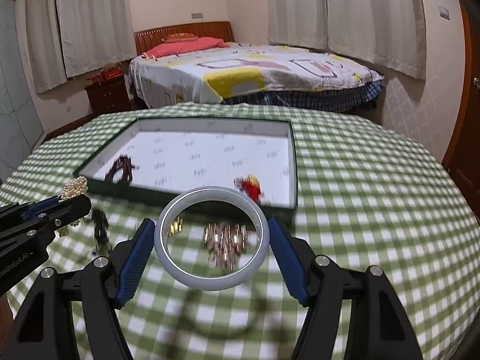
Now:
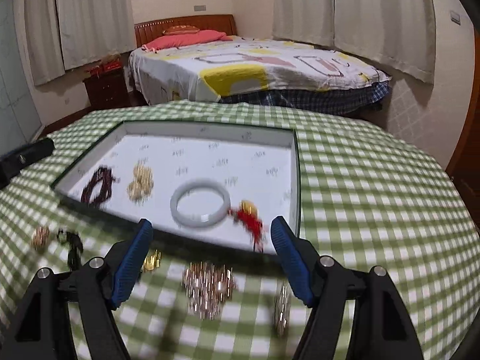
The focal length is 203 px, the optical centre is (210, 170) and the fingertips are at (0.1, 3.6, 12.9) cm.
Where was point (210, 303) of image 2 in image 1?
[229, 254]
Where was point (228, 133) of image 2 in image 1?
[232, 126]
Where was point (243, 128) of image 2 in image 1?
[246, 121]
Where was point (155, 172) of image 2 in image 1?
[170, 159]
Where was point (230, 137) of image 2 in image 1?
[234, 129]
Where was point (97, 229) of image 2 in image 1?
[120, 207]
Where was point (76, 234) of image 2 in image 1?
[101, 211]
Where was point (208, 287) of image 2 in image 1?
[226, 241]
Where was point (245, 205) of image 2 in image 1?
[250, 178]
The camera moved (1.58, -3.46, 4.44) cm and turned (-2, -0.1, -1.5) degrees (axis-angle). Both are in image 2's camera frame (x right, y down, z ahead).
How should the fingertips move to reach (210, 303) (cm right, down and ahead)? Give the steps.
Same point in image 1: (229, 254)
Lens distortion: too large to triangulate
Estimated depth ≈ 14.0 cm
Right of the camera ≈ 0.0 cm
Down from the camera ≈ 10.9 cm
From the fingertips = (right, down, depth) - fingertips = (0.0, 10.9, 14.0) - (0.1, 3.6, 12.9) = (-0.1, 7.3, 1.1) cm
If I closed now, would that point be between the fingertips? no
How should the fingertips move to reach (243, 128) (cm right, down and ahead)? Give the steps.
Same point in image 1: (246, 121)
Lens distortion: small
With the camera's turn undone = (246, 121) rotated by (2, 0.1, 1.5) degrees = (248, 114)
Shift in y = 114 - 128 = -14 px
Pixels from centre = 114 - 170 = -56 px
Depth = (focal length × move down - pixels from centre × move ahead) / shift = (203 × (-3.46) - (-56) × 4.44) / (-14) = (-702.38 - (-248.64)) / (-14) = -453.74 / (-14) = 32.4 cm
Right of the camera ≈ 5.5 cm
Down from the camera ≈ -6.9 cm
From the fingertips = (right, down, depth) - fingertips = (5.5, -6.9, 32.4) - (0.1, 3.6, 12.9) = (5.4, -10.5, 19.5) cm
If I closed now, would that point be between the fingertips? no
